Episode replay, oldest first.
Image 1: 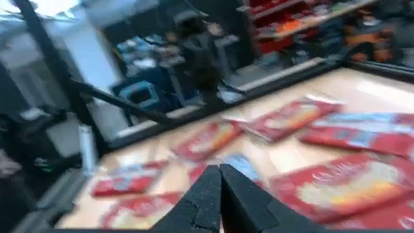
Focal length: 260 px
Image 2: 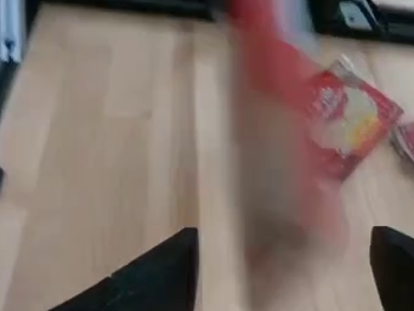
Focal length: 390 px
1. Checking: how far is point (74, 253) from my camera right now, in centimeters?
The distance between the lens and point (74, 253) is 30.9 centimetres.
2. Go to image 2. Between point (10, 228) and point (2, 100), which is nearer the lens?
Between point (2, 100) and point (10, 228), the lens is nearest to point (10, 228).
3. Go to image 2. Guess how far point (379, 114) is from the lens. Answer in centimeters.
The depth of point (379, 114) is 43.2 centimetres.
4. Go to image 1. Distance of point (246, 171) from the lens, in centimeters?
The camera sees point (246, 171) at a depth of 41.5 centimetres.
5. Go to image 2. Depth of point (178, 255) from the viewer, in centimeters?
Measured from the camera, point (178, 255) is 8.5 centimetres away.
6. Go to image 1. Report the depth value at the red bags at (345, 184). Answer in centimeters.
The distance between the lens and the red bags at (345, 184) is 30.6 centimetres.
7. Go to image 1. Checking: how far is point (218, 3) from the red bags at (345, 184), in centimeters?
A straight line from point (218, 3) to the red bags at (345, 184) would be 364.7 centimetres long.
